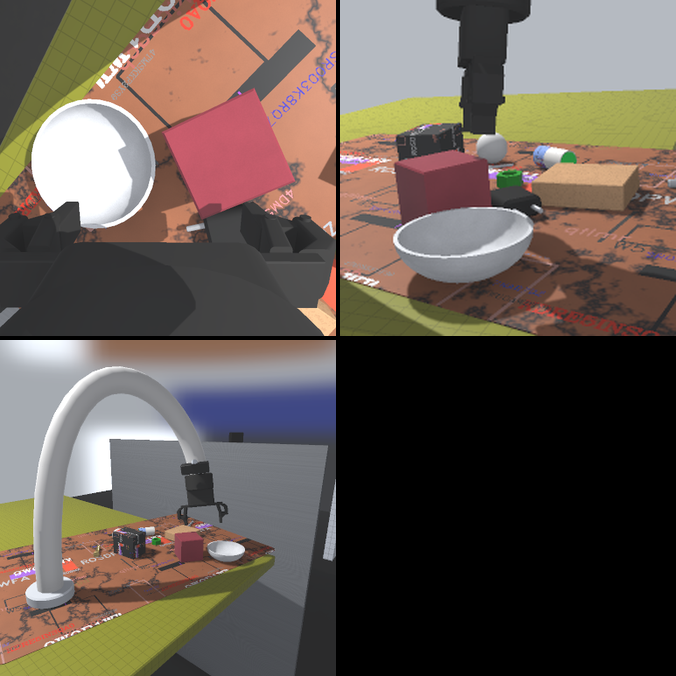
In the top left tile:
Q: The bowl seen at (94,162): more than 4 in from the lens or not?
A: Yes
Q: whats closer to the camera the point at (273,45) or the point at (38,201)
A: point at (273,45)
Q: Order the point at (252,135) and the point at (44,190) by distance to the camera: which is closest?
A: point at (252,135)
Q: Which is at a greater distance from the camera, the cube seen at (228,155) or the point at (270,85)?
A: point at (270,85)
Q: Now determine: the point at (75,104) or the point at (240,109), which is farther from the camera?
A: point at (75,104)
